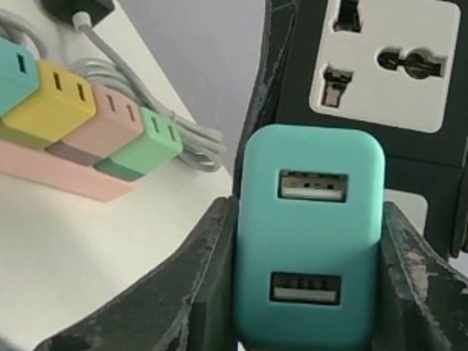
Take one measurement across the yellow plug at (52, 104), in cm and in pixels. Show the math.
True span ~ 4.9 cm
Edges: (22, 144), (75, 75)
Span in the image = sqrt((75 - 22)**2 + (144 - 75)**2) = 87 px
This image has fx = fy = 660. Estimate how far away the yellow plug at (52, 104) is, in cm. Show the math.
Distance = focal length * true span / span in the image = 660 * 4.9 / 87 = 37.2 cm
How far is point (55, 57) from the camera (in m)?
0.501
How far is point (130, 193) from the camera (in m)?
0.501
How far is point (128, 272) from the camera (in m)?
0.448
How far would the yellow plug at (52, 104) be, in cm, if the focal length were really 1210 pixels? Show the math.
Distance = focal length * true span / span in the image = 1210 * 4.9 / 87 = 68.1 cm
